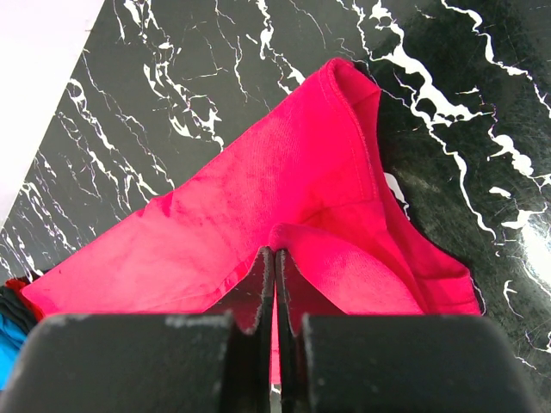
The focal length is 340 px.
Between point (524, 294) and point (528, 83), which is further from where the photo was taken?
point (524, 294)

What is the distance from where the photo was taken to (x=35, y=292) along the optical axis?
0.565 m

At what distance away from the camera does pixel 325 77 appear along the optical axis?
201 millimetres

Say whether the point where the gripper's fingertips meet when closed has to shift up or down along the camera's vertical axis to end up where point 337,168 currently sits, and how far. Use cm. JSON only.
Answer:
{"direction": "up", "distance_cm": 4.7}

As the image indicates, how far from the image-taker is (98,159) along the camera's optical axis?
1.264 ft

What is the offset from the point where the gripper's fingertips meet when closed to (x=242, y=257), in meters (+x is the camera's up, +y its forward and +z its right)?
(-0.023, 0.153, -0.031)

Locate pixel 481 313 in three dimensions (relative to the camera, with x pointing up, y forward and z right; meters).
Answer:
(-0.071, 0.230, 0.140)

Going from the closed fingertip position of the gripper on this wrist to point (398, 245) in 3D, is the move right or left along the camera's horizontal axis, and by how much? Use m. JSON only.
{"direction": "right", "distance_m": 0.081}

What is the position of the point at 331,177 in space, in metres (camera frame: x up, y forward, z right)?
(0.021, 0.223, 0.035)

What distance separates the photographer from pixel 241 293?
0.302 ft

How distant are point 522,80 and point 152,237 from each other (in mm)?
336

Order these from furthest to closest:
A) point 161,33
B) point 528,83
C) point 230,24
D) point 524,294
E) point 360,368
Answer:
1. point 161,33
2. point 230,24
3. point 524,294
4. point 528,83
5. point 360,368

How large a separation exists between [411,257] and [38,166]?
0.487m

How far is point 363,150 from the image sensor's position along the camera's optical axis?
0.209 metres

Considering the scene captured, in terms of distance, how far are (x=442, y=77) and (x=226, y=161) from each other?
0.539 feet

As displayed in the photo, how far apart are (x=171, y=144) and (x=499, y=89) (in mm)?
264

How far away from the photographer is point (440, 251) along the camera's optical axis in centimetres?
22.8

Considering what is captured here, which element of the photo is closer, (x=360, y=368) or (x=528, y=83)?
(x=360, y=368)

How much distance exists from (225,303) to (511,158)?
193mm

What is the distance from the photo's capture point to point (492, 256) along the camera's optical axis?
0.216 meters

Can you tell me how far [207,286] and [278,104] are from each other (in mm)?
197

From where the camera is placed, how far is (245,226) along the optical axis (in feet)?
0.931

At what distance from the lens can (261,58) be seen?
25.0 centimetres

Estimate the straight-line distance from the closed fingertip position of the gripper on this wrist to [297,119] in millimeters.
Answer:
107

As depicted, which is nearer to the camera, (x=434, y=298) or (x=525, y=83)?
(x=525, y=83)

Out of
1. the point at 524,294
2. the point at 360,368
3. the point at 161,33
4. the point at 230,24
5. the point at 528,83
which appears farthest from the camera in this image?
the point at 161,33

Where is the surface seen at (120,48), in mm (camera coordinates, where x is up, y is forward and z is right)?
(152, 315, -149)
